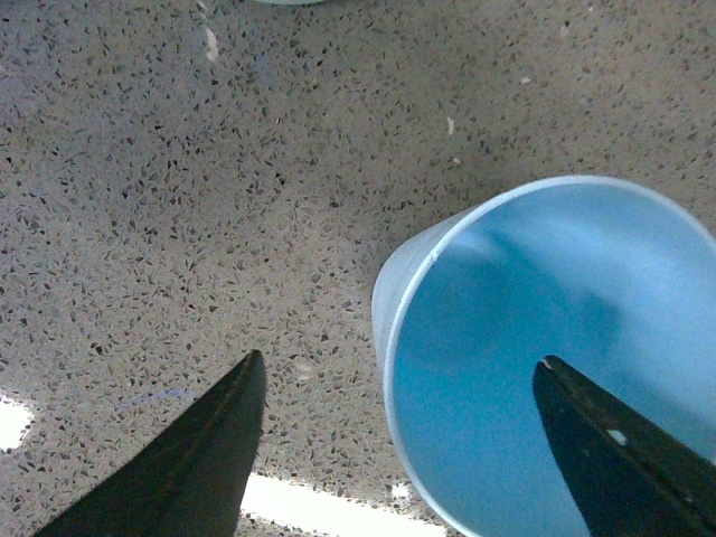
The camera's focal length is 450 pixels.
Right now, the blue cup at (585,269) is 2.6 inches from the gripper tips.
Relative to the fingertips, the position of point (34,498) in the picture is lower.
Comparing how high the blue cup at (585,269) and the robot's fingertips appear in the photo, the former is higher.
